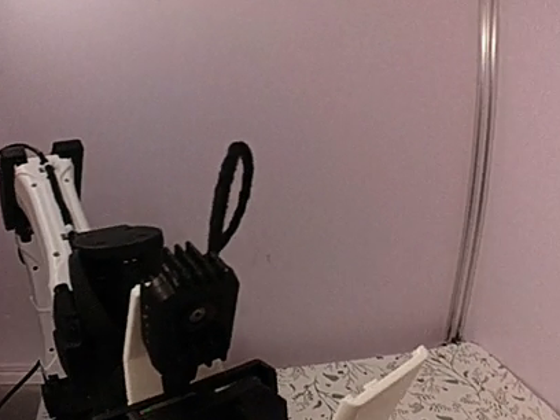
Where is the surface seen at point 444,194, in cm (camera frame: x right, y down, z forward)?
(33.4, -3.3, 91.5)

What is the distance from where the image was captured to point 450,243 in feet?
3.116

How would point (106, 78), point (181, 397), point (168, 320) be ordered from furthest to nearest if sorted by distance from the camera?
point (106, 78) > point (181, 397) > point (168, 320)

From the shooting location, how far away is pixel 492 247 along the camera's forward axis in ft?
2.947

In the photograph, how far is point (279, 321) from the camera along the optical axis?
0.882m

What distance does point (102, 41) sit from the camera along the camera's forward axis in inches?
26.60

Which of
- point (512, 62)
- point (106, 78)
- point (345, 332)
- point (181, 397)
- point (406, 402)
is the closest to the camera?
point (181, 397)

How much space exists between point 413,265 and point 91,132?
667 mm

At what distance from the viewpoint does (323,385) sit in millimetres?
793

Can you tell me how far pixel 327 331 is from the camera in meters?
0.916

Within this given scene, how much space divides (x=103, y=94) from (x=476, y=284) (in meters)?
0.828

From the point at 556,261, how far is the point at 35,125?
2.982ft

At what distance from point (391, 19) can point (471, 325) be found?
2.168ft

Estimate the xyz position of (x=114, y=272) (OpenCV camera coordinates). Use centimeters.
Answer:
(-9.3, 3.5, 25.2)

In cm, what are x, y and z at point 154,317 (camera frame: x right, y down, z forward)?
(-4.9, 4.2, 17.4)

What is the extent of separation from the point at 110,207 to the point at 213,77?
0.901ft

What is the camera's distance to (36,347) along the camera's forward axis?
762mm

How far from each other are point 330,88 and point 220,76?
0.193 m

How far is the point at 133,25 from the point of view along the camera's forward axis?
2.243 ft

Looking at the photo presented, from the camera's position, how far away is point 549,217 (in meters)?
0.741

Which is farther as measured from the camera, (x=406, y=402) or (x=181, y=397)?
(x=406, y=402)

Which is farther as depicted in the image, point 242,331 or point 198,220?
point 242,331

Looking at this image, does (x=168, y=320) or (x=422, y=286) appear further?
(x=422, y=286)
